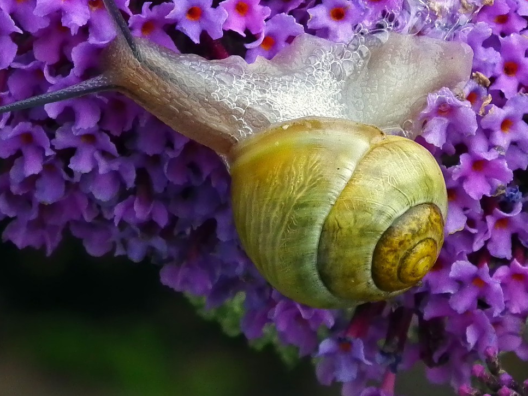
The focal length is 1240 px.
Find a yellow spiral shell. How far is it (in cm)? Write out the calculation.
Location: (337, 211)
Edges: (232, 181), (443, 240)
Apparent size = √((443 - 232)² + (240 - 181)²) = 219 px
Real size ≈ 2.0 cm
Depth = focal length × real size / apparent size = 1240 × 2.0 / 219 = 11.3 cm
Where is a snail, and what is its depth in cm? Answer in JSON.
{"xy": [305, 148], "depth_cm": 11.4}
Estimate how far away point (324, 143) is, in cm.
11.4
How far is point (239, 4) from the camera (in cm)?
11.8
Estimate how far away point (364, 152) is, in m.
0.113
